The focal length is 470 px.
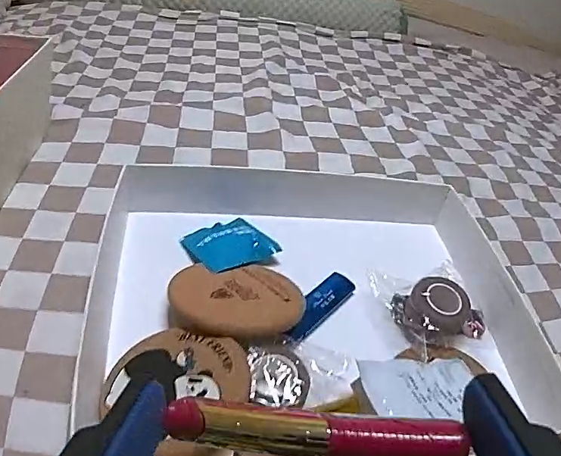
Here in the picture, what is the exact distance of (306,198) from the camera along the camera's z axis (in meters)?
0.429

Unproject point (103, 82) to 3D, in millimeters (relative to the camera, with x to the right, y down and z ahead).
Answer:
(-247, -203, 594)

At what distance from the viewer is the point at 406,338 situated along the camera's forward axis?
339 mm

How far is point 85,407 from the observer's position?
22.8cm

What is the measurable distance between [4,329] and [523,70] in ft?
3.906

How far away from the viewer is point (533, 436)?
0.078 m

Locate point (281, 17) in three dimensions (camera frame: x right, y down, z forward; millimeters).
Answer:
(-3, -453, 927)

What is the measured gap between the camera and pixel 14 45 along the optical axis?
41.4 cm

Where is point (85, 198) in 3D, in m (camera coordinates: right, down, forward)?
(-0.185, -0.029, 0.412)

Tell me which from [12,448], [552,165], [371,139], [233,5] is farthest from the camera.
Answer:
[233,5]

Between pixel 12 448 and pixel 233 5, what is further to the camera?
pixel 233 5

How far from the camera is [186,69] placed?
2.217 feet

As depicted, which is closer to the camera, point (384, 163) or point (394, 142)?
point (384, 163)

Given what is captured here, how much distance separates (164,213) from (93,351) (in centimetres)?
17.4

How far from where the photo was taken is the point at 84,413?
0.736 ft

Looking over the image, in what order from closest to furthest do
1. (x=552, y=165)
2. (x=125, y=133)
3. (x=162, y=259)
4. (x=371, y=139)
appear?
(x=162, y=259), (x=125, y=133), (x=371, y=139), (x=552, y=165)

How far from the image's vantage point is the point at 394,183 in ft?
1.421

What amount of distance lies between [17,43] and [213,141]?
0.828ft

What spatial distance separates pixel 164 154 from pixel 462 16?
1026 millimetres

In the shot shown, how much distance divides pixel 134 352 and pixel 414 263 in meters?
0.261

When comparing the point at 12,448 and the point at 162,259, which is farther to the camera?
the point at 162,259

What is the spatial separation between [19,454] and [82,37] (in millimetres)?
689

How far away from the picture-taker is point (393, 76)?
2.654ft
